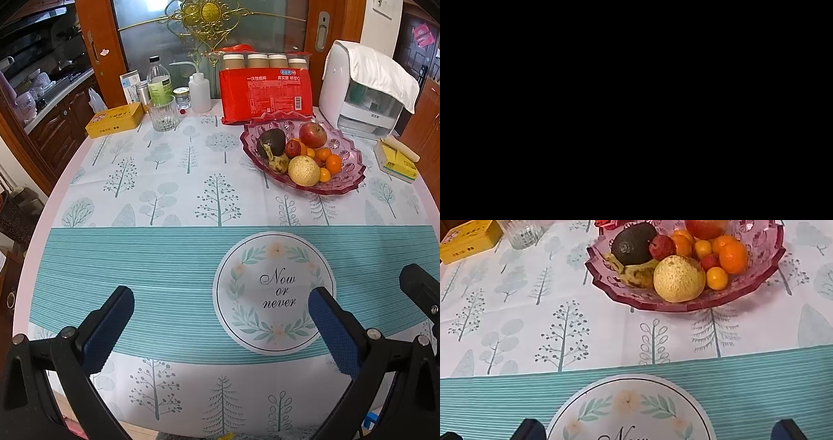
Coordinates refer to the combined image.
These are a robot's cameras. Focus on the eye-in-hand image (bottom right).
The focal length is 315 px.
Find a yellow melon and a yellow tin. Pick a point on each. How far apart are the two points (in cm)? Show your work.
Yellow melon: at (679, 279), depth ≈ 37.4 cm
Yellow tin: at (469, 239), depth ≈ 62.2 cm
Gap in the image plane ≈ 49.5 cm
Depth gap = 62.2 - 37.4 = 24.8 cm
Straight-line distance = sqrt(gap in the image plane^2 + depth gap^2) = sqrt(49.5^2 + 24.8^2) = 55.4 cm
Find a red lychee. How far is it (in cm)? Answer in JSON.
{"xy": [662, 247], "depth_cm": 40.7}
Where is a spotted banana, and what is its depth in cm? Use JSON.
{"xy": [631, 276], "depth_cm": 39.9}
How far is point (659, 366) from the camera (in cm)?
38.0
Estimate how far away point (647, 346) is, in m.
0.40
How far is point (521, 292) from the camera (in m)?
0.52
